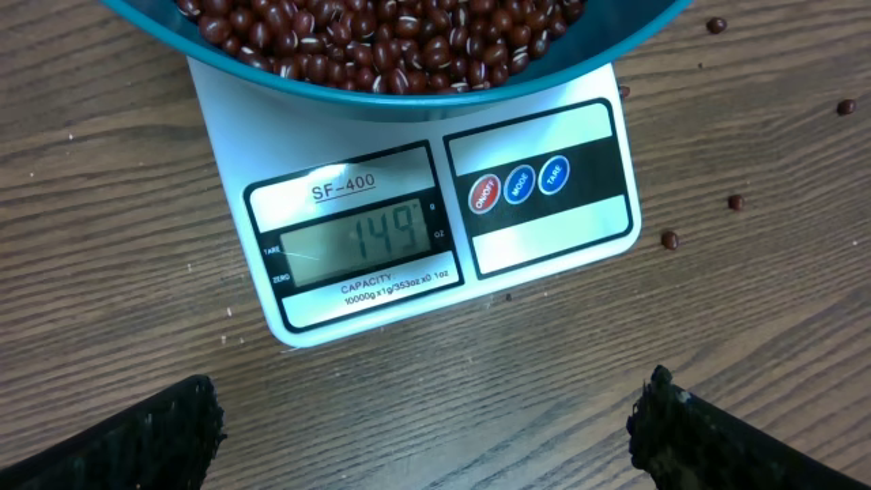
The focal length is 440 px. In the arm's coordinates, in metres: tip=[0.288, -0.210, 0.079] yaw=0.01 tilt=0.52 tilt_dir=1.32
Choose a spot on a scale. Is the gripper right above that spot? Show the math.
Scale: pixel (436, 233)
Going straight down, the gripper lands at: (404, 337)
Error right in the picture ≈ 0.009 m
Error up in the picture ≈ 0.041 m
Picture right, in the arm's axes = (cos(yaw), sin(yaw)) = (cos(0.01), sin(0.01)) = (1.000, 0.010)
Picture up, in the arm's axes = (-sin(yaw), cos(yaw)) = (-0.010, 1.000)
Move = error right × picture right + error up × picture up = 0.009 × (1.000, 0.010) + 0.041 × (-0.010, 1.000) = (0.009, 0.041) m
Target = tip + move = (0.288, -0.210) + (0.009, 0.041) = (0.297, -0.169) m
Length of the move = √(0.009² + 0.041²) = 0.042 m
Lined up (within 0.02 m)? 0.042 ≥ 0.02, so no
